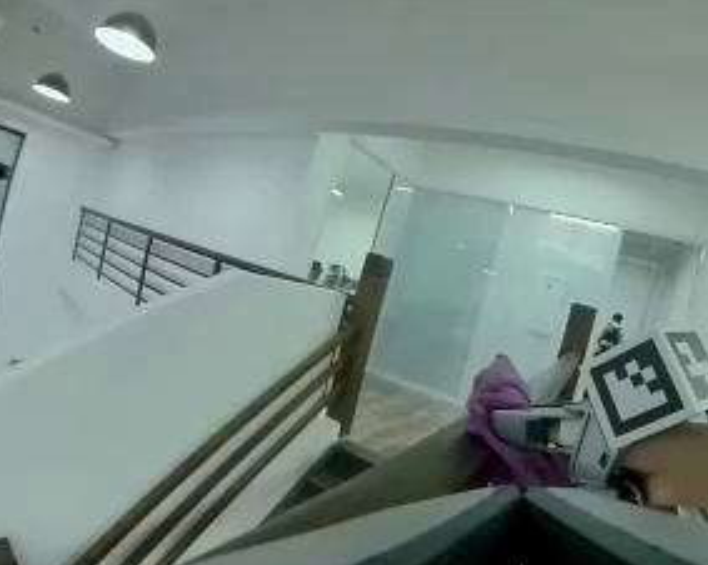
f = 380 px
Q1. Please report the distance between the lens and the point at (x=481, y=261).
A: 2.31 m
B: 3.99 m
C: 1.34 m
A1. B

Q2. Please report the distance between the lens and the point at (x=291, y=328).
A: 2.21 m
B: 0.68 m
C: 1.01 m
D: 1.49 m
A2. A

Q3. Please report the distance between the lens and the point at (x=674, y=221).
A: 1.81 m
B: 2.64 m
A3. B

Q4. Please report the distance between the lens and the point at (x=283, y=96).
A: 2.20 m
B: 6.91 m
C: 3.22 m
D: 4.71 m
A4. C

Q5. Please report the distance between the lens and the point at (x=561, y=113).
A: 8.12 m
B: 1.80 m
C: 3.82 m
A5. B

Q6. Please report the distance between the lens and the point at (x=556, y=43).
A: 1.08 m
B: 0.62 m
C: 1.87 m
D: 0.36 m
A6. C

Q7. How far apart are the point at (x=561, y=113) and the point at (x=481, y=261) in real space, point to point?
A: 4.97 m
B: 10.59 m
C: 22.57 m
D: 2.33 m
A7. D

